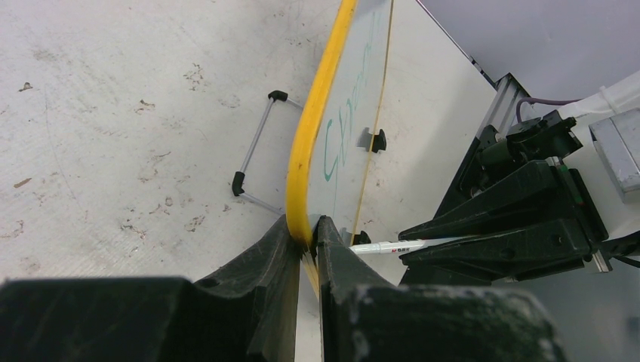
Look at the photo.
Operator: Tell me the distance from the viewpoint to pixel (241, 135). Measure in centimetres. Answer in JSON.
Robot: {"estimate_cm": 37.9}
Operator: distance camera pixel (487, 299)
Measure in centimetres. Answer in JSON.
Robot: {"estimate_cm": 3.3}
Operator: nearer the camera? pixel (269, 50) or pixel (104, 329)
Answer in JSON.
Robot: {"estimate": "pixel (104, 329)"}
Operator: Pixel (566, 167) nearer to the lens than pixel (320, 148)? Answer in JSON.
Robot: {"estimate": false}
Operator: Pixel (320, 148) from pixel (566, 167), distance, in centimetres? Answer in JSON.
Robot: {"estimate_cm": 19.5}
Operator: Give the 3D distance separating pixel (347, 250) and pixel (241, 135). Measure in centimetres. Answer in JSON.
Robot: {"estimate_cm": 30.5}
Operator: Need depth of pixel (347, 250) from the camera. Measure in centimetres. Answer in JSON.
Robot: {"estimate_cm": 10.1}
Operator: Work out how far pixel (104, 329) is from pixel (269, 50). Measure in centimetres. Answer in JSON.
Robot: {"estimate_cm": 45.7}
